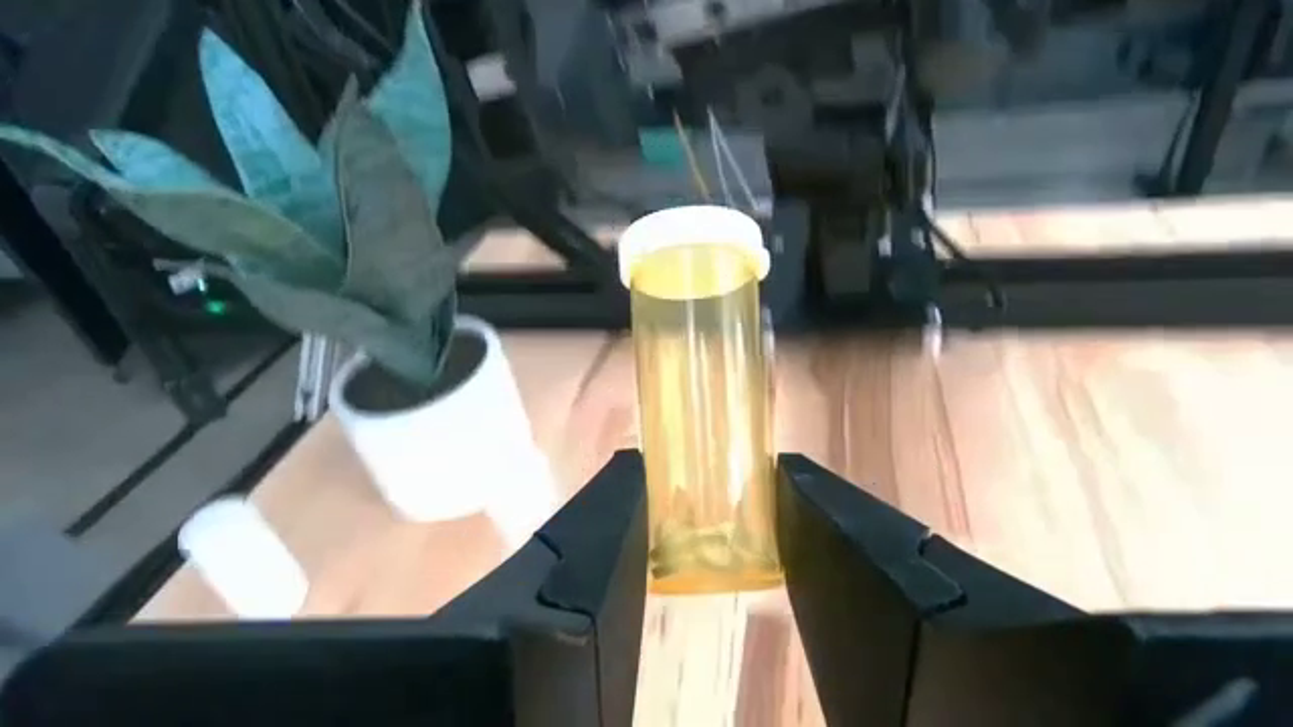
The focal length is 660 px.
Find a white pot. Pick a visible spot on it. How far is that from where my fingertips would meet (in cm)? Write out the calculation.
Where the fingertips would meet: pixel (723, 474), depth ≈ 10.9 cm
White pot: pixel (455, 463), depth ≈ 34.5 cm
Forward = object depth − fingertip depth = 34.5 − 10.9 = 23.6 cm
Right of the fingertips ≈ -11.8 cm
Down from the fingertips ≈ 3.4 cm
Straight-line distance = √(forward² + right² + down²) = √(23.6² + (-11.8)² + 3.4²) = 26.6 cm
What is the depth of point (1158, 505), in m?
0.300
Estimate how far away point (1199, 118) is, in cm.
215.4
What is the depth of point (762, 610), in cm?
28.8
